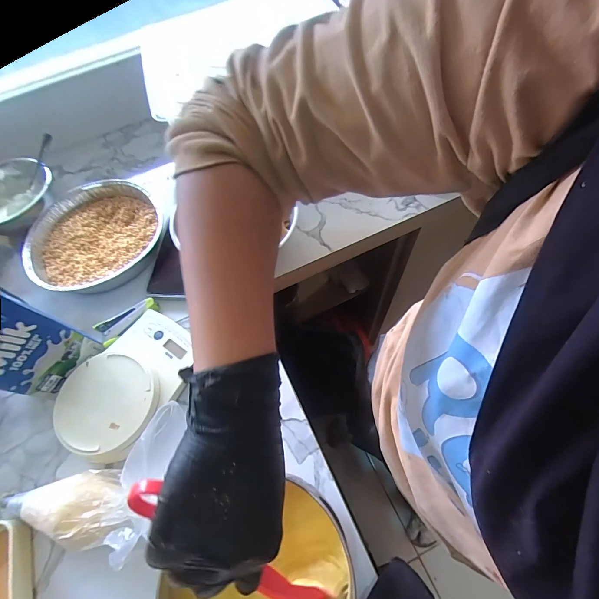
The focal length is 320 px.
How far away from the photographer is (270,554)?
18.5cm

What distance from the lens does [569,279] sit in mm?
131

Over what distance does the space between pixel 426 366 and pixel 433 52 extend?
166mm

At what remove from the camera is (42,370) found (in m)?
0.40

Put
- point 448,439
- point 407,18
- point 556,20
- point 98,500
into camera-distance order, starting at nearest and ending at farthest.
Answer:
1. point 556,20
2. point 407,18
3. point 448,439
4. point 98,500

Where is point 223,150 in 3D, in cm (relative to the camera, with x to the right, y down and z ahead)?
(-4.7, -9.3, 20.2)

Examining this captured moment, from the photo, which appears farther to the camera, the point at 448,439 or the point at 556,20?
the point at 448,439

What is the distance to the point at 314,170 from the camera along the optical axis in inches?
8.04

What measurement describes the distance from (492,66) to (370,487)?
1.23m

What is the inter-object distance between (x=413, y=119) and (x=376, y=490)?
47.59 inches

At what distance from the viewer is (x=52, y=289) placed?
490 millimetres

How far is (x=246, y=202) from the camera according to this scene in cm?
21.5

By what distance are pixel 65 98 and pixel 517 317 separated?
2.743 ft

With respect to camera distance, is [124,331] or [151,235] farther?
[151,235]

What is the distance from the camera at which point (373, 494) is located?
3.579ft

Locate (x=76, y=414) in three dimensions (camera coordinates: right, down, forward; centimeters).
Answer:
(-27.6, 14.2, 39.9)

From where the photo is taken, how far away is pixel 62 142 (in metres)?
0.68

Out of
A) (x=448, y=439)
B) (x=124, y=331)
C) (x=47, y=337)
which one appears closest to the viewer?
(x=448, y=439)

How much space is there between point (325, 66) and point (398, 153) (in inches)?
2.33

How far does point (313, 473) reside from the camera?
15.18 inches

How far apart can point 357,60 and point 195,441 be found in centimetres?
21.6

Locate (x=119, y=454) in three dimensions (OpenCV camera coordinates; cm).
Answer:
(-22.5, 19.3, 40.3)

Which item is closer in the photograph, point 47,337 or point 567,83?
point 567,83
